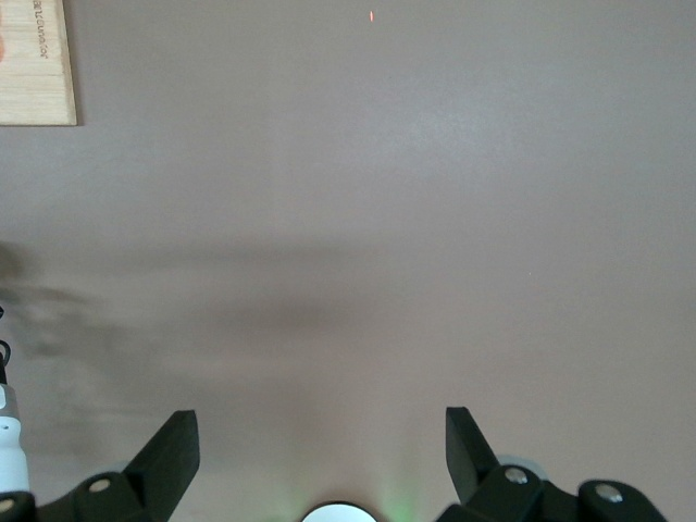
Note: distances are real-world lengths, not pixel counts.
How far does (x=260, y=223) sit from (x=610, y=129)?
1.636 feet

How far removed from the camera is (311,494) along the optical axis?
0.69 m

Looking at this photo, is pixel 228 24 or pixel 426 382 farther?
pixel 426 382

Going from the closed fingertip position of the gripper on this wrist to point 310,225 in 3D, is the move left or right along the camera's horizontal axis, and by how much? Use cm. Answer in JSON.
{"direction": "left", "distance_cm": 4.7}

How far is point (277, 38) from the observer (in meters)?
0.56

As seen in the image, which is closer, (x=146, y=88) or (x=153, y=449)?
(x=153, y=449)

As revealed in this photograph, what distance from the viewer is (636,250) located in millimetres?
590

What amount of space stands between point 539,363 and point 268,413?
427 mm

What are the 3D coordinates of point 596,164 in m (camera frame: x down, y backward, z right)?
(-0.134, -0.571, 0.336)

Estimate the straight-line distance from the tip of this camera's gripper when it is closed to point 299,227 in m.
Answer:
0.46

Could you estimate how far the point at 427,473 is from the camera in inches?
26.50

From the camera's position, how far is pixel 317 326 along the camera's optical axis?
2.087 ft

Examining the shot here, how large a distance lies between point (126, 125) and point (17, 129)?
0.535 feet

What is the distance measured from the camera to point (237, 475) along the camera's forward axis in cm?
69.2

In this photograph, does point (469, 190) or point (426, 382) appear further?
point (426, 382)

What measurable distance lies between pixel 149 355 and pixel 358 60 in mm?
539

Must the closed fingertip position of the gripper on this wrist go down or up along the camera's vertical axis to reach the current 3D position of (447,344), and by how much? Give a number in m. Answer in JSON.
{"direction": "down", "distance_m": 0.062}

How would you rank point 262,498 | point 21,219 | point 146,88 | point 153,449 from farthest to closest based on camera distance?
1. point 262,498
2. point 21,219
3. point 146,88
4. point 153,449

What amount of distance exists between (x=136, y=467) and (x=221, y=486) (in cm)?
68.2

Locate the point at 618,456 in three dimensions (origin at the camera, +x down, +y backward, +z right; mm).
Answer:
(302, -649, 417)

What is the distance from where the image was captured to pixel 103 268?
63.6 centimetres

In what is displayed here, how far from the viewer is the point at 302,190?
59.9cm

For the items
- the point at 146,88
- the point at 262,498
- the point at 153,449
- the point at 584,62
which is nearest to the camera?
the point at 153,449

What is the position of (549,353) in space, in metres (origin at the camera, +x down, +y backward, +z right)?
(0.136, -0.625, 0.297)

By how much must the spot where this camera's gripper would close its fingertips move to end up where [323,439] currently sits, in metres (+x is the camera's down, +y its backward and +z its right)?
(0.224, -0.507, -0.033)

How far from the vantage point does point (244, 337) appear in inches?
25.40

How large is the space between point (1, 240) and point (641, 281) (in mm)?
951
